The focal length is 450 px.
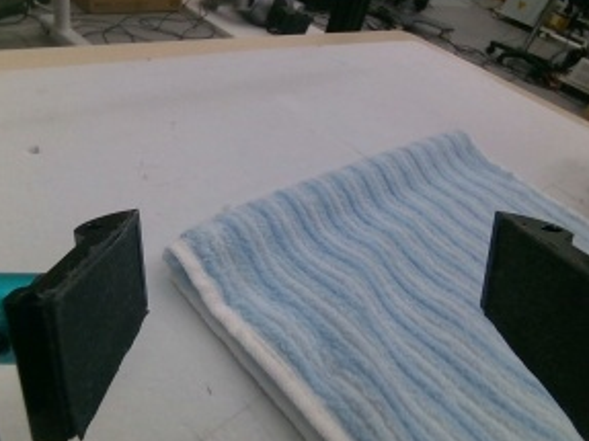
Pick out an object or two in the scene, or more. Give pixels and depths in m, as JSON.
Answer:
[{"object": "towel", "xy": [390, 277], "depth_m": 0.221}]

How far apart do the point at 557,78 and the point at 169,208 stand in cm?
347.4

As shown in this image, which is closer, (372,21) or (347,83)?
(347,83)

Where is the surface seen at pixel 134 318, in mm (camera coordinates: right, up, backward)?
(-34, -21, -91)

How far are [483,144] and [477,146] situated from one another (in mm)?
10

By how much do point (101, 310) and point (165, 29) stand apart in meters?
2.178

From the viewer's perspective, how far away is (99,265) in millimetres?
75

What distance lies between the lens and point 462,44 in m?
3.130

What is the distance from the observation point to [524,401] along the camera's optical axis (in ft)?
0.598

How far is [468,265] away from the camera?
9.76 inches

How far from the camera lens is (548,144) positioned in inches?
17.88

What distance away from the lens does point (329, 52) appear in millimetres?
510

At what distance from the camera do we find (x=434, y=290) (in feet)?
0.729

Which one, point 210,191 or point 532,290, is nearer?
point 532,290

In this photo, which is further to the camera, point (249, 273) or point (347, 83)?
point (347, 83)

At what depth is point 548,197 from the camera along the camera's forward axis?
0.352 meters

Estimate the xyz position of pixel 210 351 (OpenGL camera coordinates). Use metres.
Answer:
(-0.031, -0.048, -0.162)

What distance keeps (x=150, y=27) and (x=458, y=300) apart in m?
2.096
